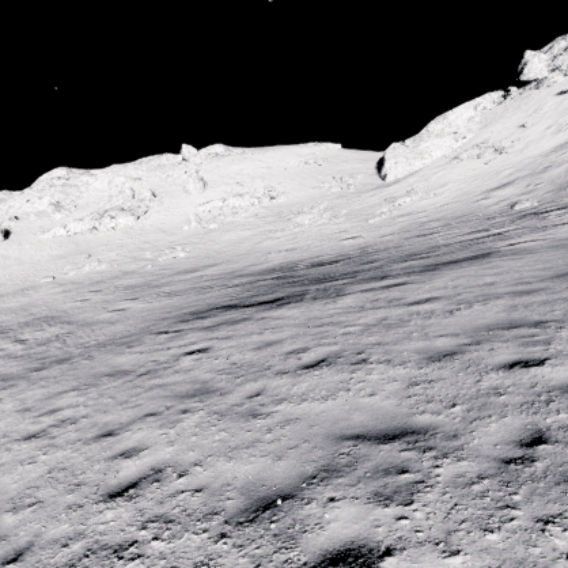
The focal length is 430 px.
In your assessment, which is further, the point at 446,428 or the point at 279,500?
the point at 446,428

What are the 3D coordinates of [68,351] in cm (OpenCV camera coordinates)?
(-790, 247, 1486)

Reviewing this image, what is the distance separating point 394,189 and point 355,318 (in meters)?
36.4

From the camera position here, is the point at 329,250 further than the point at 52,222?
No

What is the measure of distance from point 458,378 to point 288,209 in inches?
1642

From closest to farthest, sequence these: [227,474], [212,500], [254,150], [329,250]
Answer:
[212,500] → [227,474] → [329,250] → [254,150]

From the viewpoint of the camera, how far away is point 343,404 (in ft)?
21.0

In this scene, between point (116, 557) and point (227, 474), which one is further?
point (227, 474)

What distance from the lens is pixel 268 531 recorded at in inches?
160

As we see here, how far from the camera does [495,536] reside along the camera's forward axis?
11.5 feet

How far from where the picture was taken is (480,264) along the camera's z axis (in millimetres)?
15350

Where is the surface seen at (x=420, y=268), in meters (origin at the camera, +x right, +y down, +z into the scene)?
(4.90, -0.50, 16.99)

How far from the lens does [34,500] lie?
18.8ft

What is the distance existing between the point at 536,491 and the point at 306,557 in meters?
2.04

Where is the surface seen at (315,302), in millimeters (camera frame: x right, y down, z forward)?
(941, 628, 14165)

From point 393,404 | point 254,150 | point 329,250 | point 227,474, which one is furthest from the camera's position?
point 254,150

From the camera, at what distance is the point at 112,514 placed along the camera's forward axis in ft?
16.2

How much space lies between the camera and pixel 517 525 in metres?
3.58

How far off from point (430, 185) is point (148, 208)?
3144cm

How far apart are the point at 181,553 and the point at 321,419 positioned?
2675mm

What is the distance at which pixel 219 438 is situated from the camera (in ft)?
20.2

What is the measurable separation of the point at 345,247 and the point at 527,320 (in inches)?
868

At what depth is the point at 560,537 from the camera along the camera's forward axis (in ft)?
11.1
